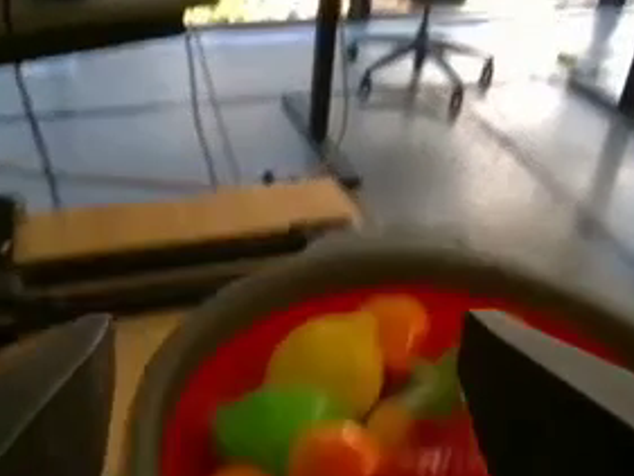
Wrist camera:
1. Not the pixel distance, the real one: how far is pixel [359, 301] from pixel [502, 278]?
Around 5.8 centimeters
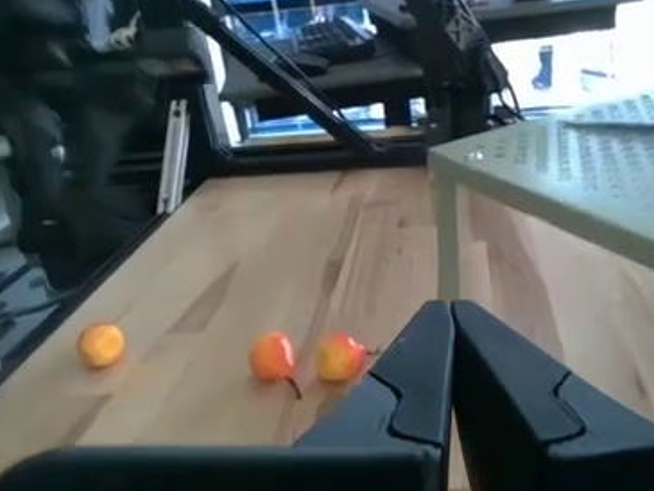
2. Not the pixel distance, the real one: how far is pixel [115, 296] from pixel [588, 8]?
Around 95.3 centimeters
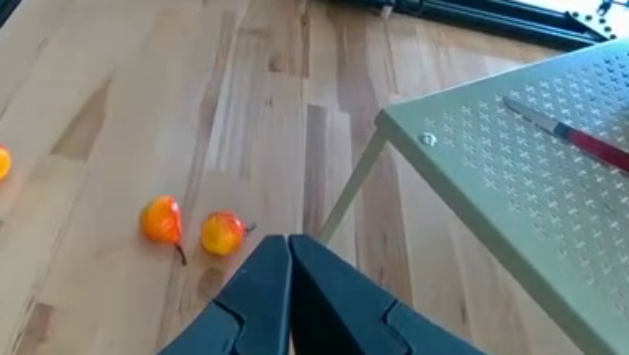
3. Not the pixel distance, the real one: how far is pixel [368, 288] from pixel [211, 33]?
Around 53.7 centimeters
